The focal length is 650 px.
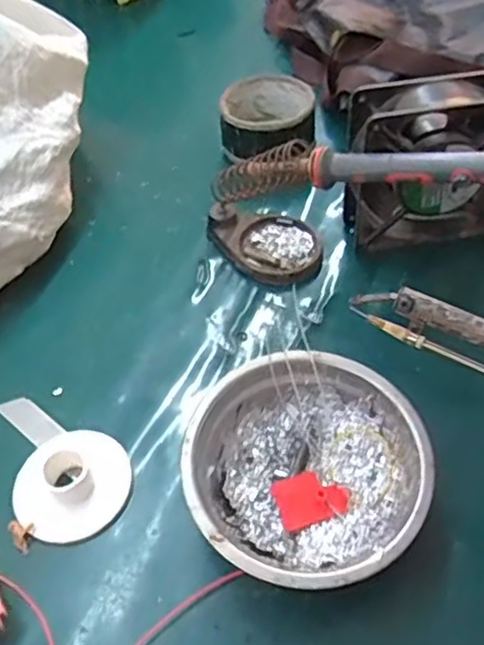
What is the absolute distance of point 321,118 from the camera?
0.64 metres

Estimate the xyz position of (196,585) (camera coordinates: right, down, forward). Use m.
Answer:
(-0.023, 0.135, 0.342)

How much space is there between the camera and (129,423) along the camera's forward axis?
0.41 m

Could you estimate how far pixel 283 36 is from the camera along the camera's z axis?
0.71 metres

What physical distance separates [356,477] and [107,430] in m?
0.15

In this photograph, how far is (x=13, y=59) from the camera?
1.536 feet

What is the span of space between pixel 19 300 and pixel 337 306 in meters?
0.23

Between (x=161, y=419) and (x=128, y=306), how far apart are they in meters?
0.10

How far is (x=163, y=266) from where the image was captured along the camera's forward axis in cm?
49.2

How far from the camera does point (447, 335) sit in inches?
12.49

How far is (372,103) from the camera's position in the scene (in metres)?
0.43

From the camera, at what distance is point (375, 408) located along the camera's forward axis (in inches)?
14.58

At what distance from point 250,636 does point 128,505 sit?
9.8 centimetres

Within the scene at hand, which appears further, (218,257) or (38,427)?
(218,257)

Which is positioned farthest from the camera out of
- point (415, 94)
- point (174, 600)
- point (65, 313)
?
point (65, 313)

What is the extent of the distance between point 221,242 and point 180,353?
0.10m

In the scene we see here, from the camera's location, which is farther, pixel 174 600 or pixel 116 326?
pixel 116 326

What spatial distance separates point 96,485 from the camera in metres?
0.38

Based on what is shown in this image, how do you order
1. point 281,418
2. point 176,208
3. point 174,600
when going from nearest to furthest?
point 174,600 → point 281,418 → point 176,208

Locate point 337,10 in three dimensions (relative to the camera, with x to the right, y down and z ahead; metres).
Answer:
(0.101, -0.332, 0.669)

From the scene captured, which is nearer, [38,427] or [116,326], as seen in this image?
[38,427]

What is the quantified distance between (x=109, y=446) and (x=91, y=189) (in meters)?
0.27

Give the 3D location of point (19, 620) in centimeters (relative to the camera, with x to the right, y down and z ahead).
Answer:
(-11.3, 15.1, 34.0)
